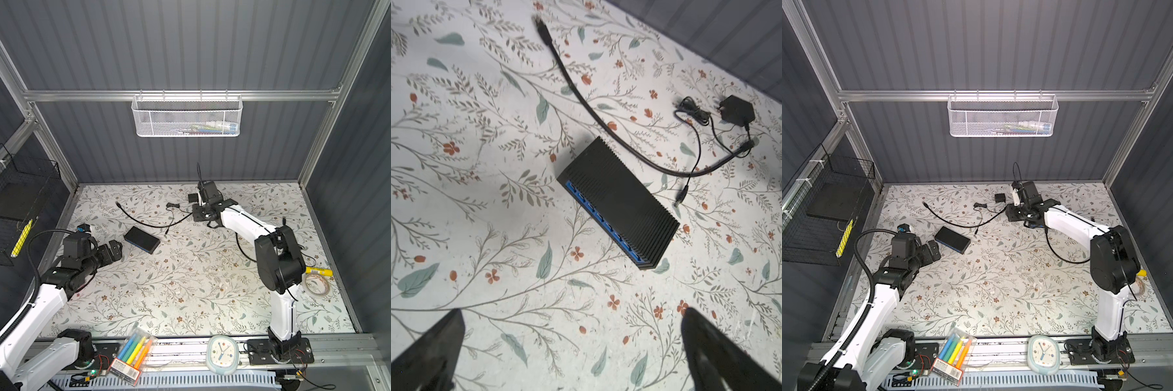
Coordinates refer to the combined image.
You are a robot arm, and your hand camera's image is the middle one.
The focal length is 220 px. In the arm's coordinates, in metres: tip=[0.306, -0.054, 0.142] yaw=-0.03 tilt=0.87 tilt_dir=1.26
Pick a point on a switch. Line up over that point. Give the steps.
Switch: at (618, 203)
Spot straight below the gripper: (527, 302)
Offset right in the image ≈ 0.090 m
Offset up in the image ≈ 0.092 m
Image right, in the arm's axes = (cos(yaw), sin(yaw)) = (cos(-0.03), sin(-0.03)) = (1.000, -0.030)
Image up, in the arm's axes = (-sin(yaw), cos(yaw)) = (0.030, 1.000)
Move = offset right × image right + offset up × image up = 0.090 × (1.000, -0.030) + 0.092 × (0.030, 1.000) = (0.093, 0.089) m
Target = tip + move = (0.306, -0.054) + (0.093, 0.089) = (0.399, 0.035) m
Length of the move = √(0.093² + 0.089²) = 0.129 m
Lined up before moving (within 0.02 m)? 0.129 ≥ 0.02, so no
